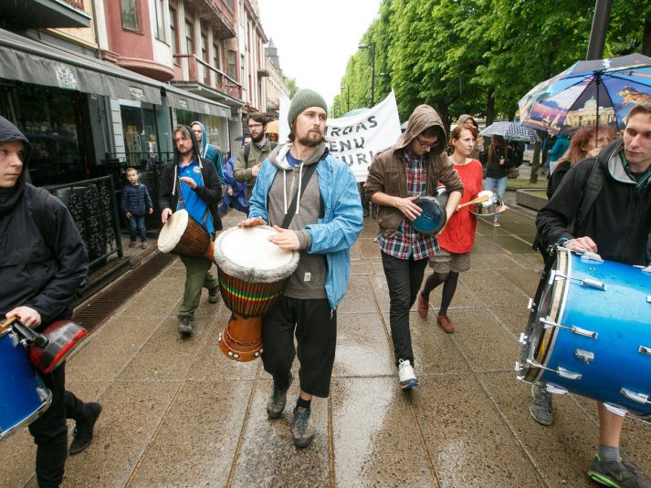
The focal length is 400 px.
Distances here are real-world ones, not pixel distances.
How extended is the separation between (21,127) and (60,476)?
29.8ft

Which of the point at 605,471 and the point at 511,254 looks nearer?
the point at 605,471

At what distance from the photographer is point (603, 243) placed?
2.19 meters

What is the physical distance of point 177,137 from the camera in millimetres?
3839

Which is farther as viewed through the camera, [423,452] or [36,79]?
[36,79]

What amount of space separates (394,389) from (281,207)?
1635mm

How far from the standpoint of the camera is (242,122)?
108 feet

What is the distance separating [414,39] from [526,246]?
17.2 metres

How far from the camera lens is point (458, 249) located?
367cm

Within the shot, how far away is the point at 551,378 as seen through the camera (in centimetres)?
181

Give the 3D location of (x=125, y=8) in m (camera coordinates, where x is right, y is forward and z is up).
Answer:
(-6.09, 11.99, 7.16)

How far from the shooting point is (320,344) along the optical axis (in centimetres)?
224

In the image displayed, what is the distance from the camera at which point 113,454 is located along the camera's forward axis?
2.32 meters

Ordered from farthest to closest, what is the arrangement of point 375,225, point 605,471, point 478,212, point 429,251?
1. point 375,225
2. point 478,212
3. point 429,251
4. point 605,471

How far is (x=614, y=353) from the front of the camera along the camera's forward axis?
65.5 inches

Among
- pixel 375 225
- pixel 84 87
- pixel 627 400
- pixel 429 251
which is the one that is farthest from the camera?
pixel 375 225

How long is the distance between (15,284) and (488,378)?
3038 millimetres

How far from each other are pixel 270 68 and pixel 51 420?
56494 millimetres

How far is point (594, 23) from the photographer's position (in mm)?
5377

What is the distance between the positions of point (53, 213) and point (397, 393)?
241 centimetres

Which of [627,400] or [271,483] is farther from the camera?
[271,483]

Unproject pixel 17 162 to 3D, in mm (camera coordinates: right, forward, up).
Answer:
(-1378, 1754, 363)

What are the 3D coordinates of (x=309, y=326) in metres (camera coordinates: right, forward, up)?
(-0.09, 2.21, -0.46)
